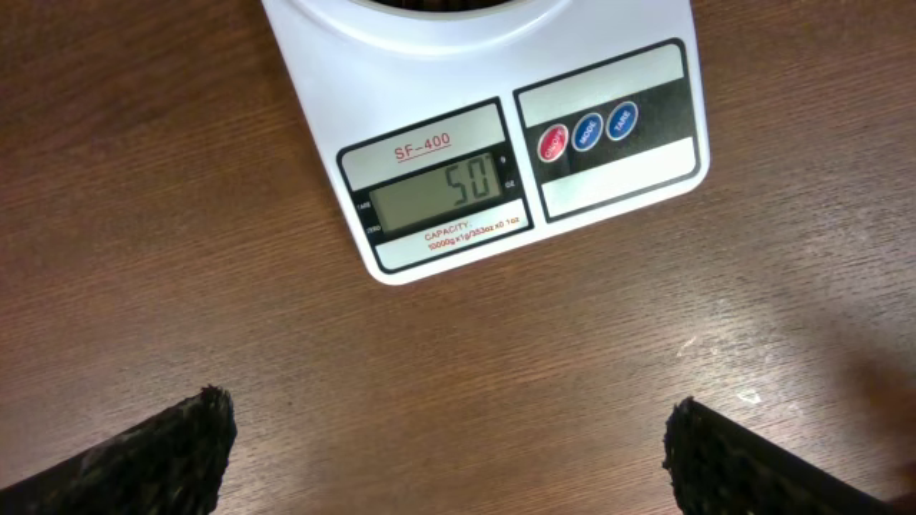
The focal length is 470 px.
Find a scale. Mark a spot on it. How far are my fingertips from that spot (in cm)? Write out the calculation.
Where the fingertips would meet: pixel (454, 422), depth ~ 9.5 cm
Scale: pixel (507, 116), depth ~ 18.2 cm
Ahead = object depth - fingertip depth = 18.2 - 9.5 = 8.7 cm
Right of the fingertips ~ 2.0 cm
Down from the fingertips ~ -8.9 cm
Distance = sqrt(ahead**2 + right**2 + down**2) = sqrt(8.7**2 + 2.0**2 + (-8.9)**2) = 12.6 cm
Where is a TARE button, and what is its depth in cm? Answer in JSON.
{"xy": [554, 138], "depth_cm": 18.6}
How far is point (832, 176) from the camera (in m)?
0.212
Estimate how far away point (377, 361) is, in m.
0.225
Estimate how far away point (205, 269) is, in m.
0.213
